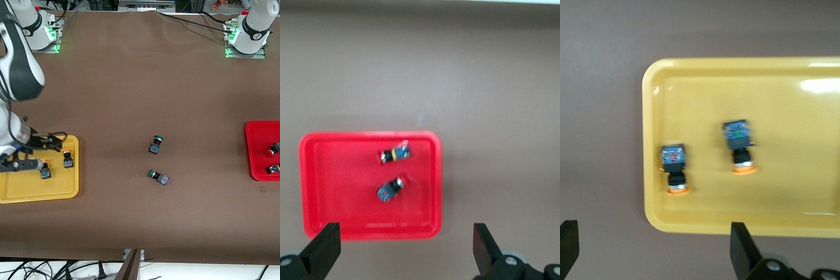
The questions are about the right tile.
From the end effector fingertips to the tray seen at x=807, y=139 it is 0.321 m.
